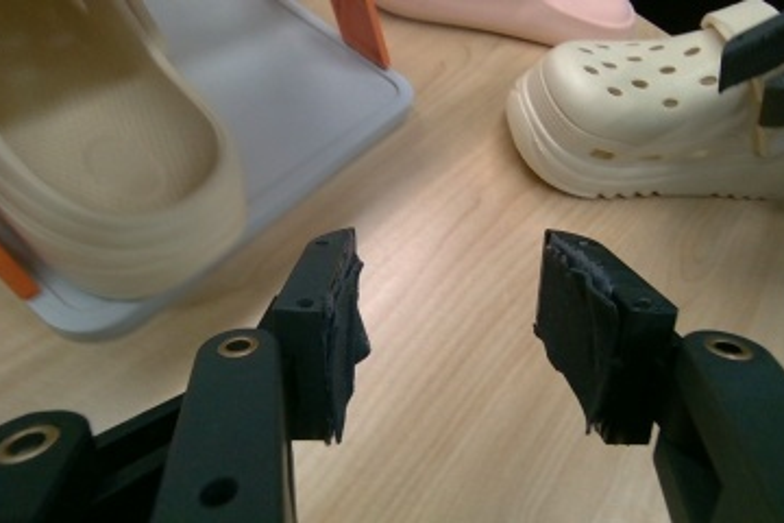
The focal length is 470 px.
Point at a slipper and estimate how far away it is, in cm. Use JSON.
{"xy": [628, 129], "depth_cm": 27.2}
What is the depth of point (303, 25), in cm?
32.3
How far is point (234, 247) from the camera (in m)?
0.23
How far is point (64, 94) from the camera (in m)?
0.21
